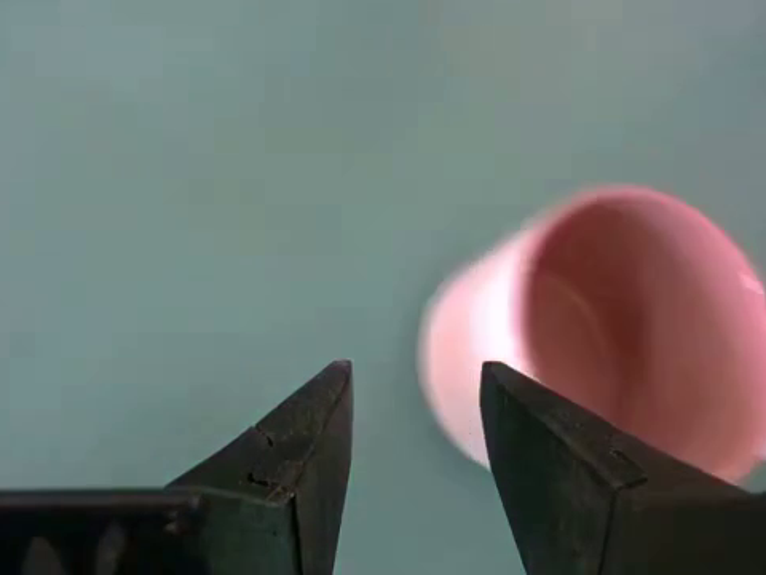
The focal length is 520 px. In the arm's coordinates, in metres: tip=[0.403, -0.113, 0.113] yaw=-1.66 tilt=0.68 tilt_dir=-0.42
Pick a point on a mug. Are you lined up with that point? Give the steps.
Mug: pixel (605, 326)
Going straight down, the gripper lands at: (330, 411)
Error right in the picture ≈ 0.124 m
Error up in the picture ≈ 0.038 m
Picture right, in the arm's axes = (cos(yaw), sin(yaw)) = (cos(-1.66), sin(-1.66)) = (-0.089, -0.996)
Picture up, in the arm's axes = (-sin(yaw), cos(yaw)) = (0.996, -0.089)
Move = error right * picture right + error up * picture up = 0.124 * (-0.089, -0.996) + 0.038 * (0.996, -0.089) = (0.027, -0.127) m
Goal = tip + move = (0.403, -0.113) + (0.027, -0.127) = (0.430, -0.240) m
Length of the move = sqrt(0.027^2 + (-0.127)^2) = 0.130 m
Lined up (within 0.02 m)? 0.130 >= 0.02, so no
